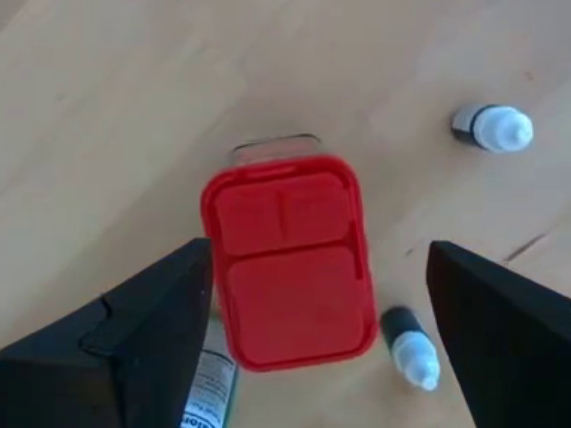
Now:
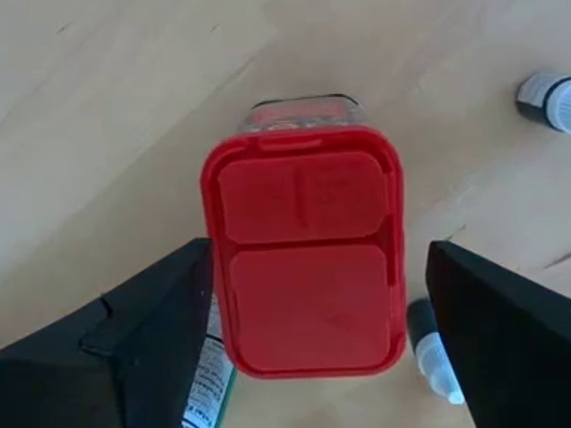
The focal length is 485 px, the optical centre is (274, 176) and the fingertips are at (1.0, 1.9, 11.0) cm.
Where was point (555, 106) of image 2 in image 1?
[479, 130]
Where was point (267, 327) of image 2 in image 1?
[263, 324]
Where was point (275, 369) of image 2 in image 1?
[270, 361]
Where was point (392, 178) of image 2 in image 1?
[351, 191]
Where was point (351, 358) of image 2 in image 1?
[332, 345]
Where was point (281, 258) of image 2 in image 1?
[269, 264]
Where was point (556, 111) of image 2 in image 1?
[481, 133]
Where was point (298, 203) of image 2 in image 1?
[279, 218]
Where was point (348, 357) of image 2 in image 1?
[330, 344]
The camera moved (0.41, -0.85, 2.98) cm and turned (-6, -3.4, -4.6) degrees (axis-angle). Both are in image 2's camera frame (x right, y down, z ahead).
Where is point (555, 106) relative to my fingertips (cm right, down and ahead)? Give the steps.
Match in image 1: (479, 130)
Lens distortion: small
With the camera's turn undone = (479, 130) rotated by (6, 3.4, 4.6) degrees = (522, 95)
Shift in x = 522 - 555 = -33 px
Pixels from centre = 522 - 274 = 248 px
Depth = (focal length · move right - pixels from centre · move ahead) / shift = (485 · 0.41 - 248 · 2.98) / (-33) = (198.85 - 739.04) / (-33) = -540.19 / (-33) = 16.4 cm
Right of the camera = (x - centre x) · depth / focal length = (555 - 274) · 16.4 / 485 = 9.5 cm
Down from the camera = (y - centre y) · depth / focal length = (106 - 176) · 16.4 / 485 = -2.4 cm
From the fingertips = (right, down, depth) - fingertips = (9.5, -2.4, 16.4) - (1.0, 1.9, 11.0) = (8.5, -4.3, 5.4) cm
Between the fingers? no
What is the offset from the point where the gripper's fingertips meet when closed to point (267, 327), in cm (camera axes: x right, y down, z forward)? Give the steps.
Match in image 1: (263, 324)
Lens distortion: small
With the camera's turn undone = (263, 324) rotated by (6, 3.4, 4.6) degrees = (282, 270)
Shift in y = 270 - 327 = -57 px
Pixels from centre = 270 - 176 = 94 px
Depth = (focal length · move down - pixels from centre · move ahead) / shift = (485 · (-0.85) - 94 · 2.98) / (-57) = (-412.25 - 280.12) / (-57) = -692.37 / (-57) = 12.1 cm
Right of the camera = (x - centre x) · depth / focal length = (267 - 274) · 12.1 / 485 = -0.2 cm
Down from the camera = (y - centre y) · depth / focal length = (327 - 176) · 12.1 / 485 = 3.8 cm
From the fingertips = (right, down, depth) - fingertips = (-0.2, 3.8, 12.1) - (1.0, 1.9, 11.0) = (-1.2, 1.9, 1.1) cm
Between the fingers? no
